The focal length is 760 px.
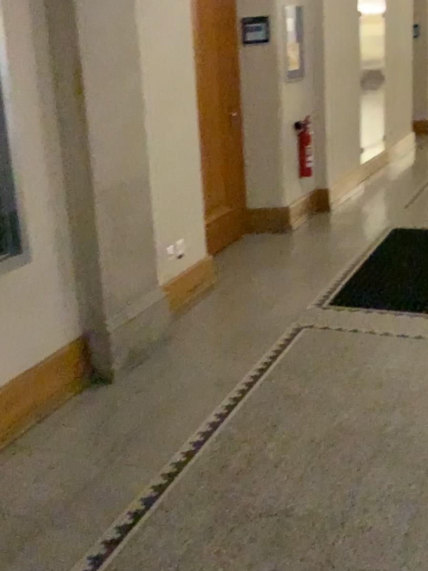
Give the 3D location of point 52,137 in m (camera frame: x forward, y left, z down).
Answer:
(3.28, 0.71, -0.65)

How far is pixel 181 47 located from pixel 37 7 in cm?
130

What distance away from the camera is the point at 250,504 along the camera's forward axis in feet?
8.48

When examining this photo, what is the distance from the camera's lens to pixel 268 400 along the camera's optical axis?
3346 millimetres

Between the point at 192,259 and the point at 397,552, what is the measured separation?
8.50 ft

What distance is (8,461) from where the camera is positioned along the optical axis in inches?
117

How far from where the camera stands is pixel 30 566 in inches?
92.4

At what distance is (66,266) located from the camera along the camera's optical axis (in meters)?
3.46

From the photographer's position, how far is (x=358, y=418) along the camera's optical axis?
10.3 ft

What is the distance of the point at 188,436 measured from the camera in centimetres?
305

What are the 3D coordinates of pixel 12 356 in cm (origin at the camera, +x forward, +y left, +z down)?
(317, 83, 29)

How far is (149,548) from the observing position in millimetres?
2392

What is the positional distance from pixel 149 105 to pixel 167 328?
1.24 meters

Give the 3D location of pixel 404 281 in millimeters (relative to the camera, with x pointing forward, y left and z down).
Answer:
(4913, -1223, -29)

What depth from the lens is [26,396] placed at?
323 centimetres
